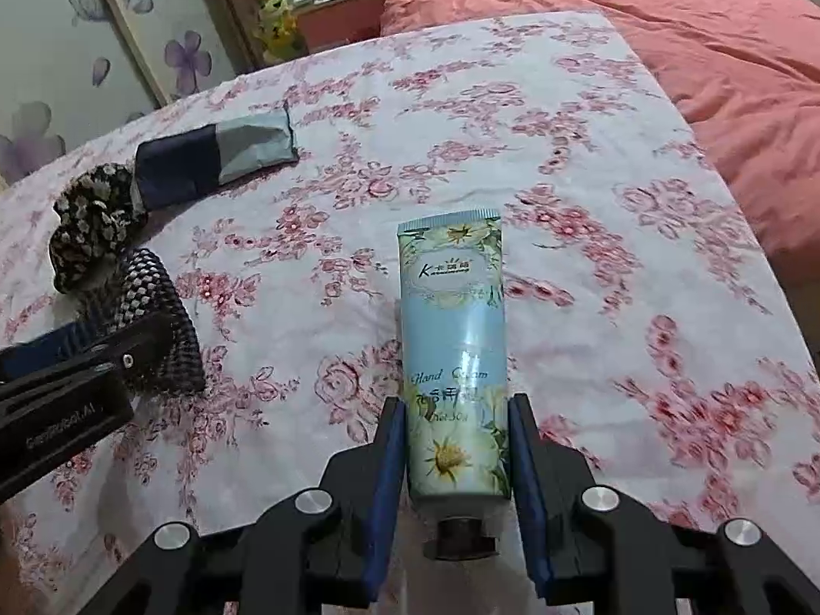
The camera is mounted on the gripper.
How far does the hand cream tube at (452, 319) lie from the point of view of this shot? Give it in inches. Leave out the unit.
4.9
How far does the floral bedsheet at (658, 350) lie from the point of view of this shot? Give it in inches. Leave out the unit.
5.8
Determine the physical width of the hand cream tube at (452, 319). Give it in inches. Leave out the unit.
1.0
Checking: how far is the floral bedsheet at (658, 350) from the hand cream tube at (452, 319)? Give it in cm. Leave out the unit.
7.2
